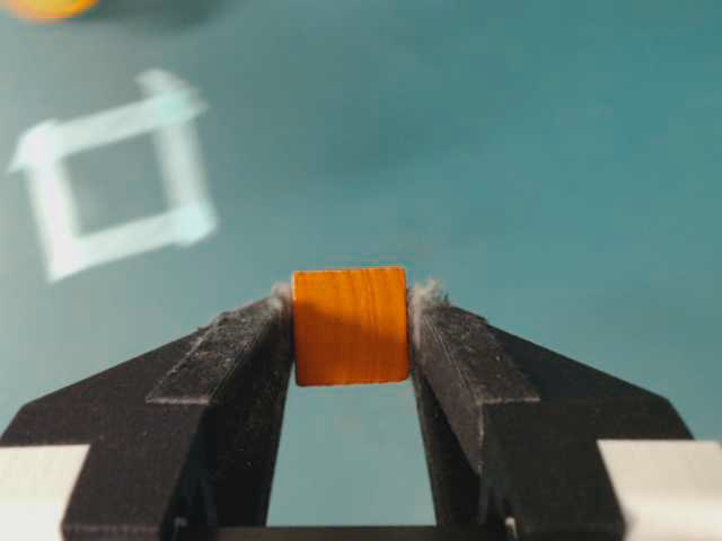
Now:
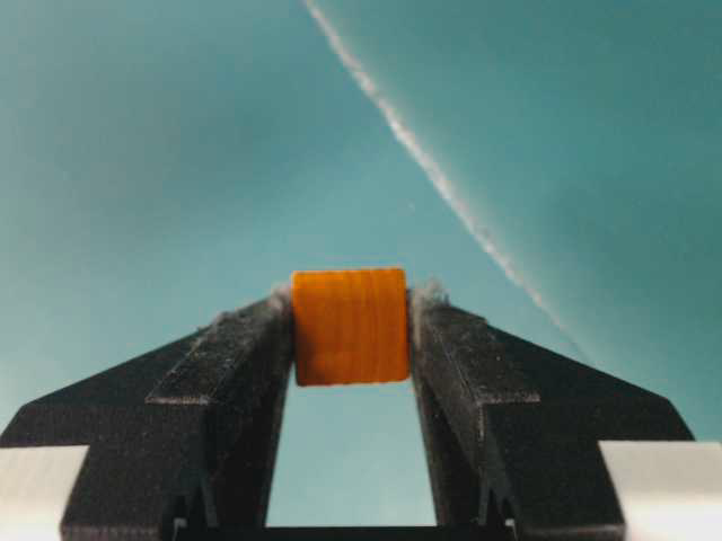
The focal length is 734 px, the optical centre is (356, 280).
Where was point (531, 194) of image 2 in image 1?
out of view
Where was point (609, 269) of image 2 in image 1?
out of view
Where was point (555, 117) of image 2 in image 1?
out of view
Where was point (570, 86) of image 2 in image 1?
out of view
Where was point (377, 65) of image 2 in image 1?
out of view
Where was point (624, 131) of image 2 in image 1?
out of view
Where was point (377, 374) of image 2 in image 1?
moved
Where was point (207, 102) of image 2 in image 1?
out of view
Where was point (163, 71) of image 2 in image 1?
out of view
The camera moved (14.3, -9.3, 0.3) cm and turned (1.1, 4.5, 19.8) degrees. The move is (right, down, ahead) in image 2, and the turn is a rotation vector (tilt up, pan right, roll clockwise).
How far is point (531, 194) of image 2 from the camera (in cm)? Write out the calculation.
In image 1: out of view, so can't triangulate
Depth ≈ 30.1 cm
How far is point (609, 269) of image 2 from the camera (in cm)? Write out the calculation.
In image 1: out of view, so can't triangulate
Depth ≈ 29.8 cm
